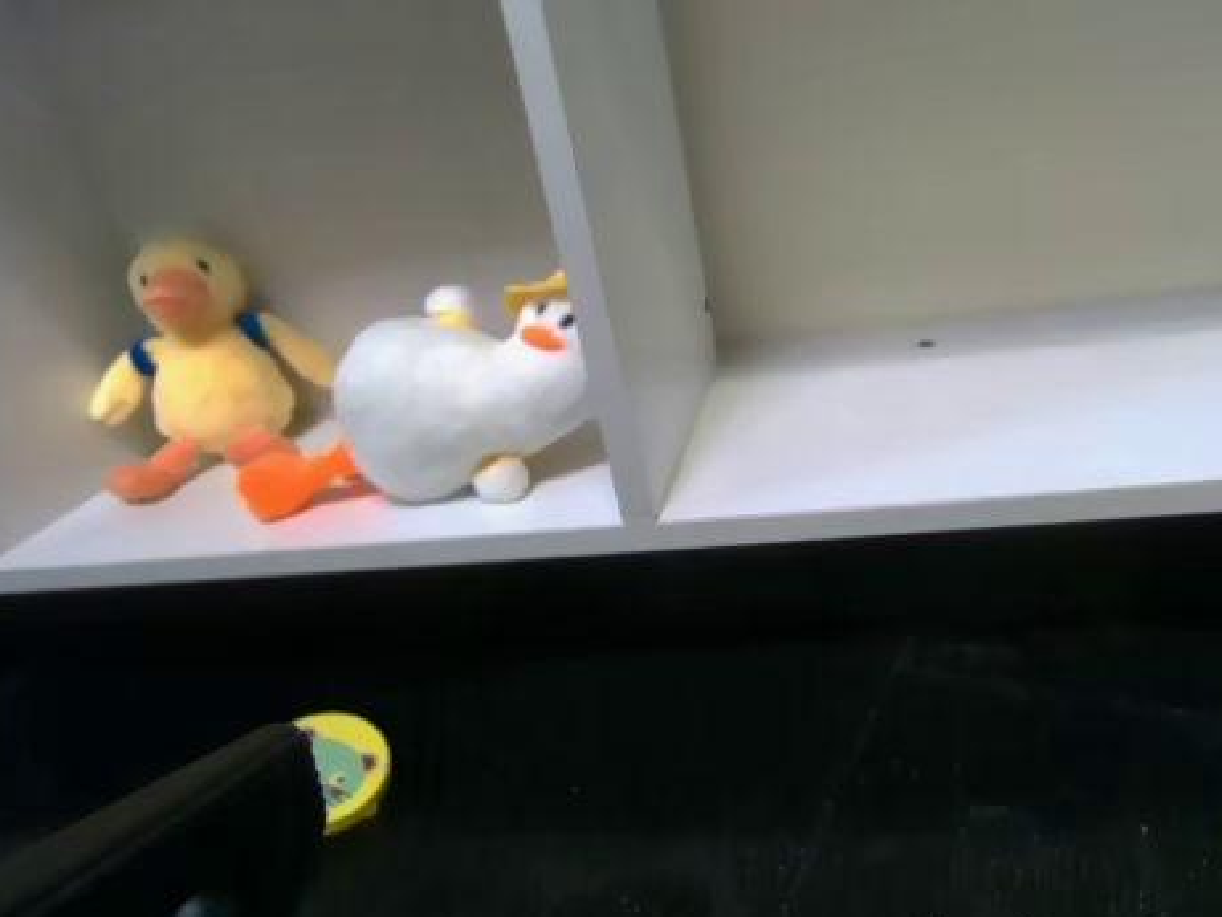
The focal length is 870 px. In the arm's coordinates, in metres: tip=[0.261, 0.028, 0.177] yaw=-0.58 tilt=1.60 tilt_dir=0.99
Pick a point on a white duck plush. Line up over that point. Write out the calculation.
White duck plush: at (457, 398)
Where the gripper would land: below the image
Offset right in the image ~ -0.121 m
Offset up in the image ~ 0.243 m
Image right, in the arm's axes = (cos(yaw), sin(yaw)) = (cos(-0.58), sin(-0.58)) = (0.836, -0.548)
Image up, in the arm's axes = (-sin(yaw), cos(yaw)) = (0.548, 0.836)
Move = offset right * image right + offset up * image up = -0.121 * (0.836, -0.548) + 0.243 * (0.548, 0.836) = (0.032, 0.269) m
Target = tip + move = (0.261, 0.028) + (0.032, 0.269) = (0.293, 0.297) m
Distance to move = sqrt(0.032**2 + 0.269**2) = 0.271 m
Lined up to begin with (within 0.02 m)? 0.271 >= 0.02, so no
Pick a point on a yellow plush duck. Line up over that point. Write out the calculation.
Yellow plush duck: at (221, 385)
Where the gripper would land: below the image
Offset right in the image ~ -0.268 m
Offset up in the image ~ 0.322 m
Image right, in the arm's axes = (cos(yaw), sin(yaw)) = (cos(-0.58), sin(-0.58)) = (0.836, -0.548)
Image up, in the arm's axes = (-sin(yaw), cos(yaw)) = (0.548, 0.836)
Move = offset right * image right + offset up * image up = -0.268 * (0.836, -0.548) + 0.322 * (0.548, 0.836) = (-0.048, 0.416) m
Target = tip + move = (0.261, 0.028) + (-0.048, 0.416) = (0.213, 0.444) m
Distance to move = sqrt((-0.048)**2 + 0.416**2) = 0.419 m
Lined up to begin with (within 0.02 m)? 0.419 >= 0.02, so no
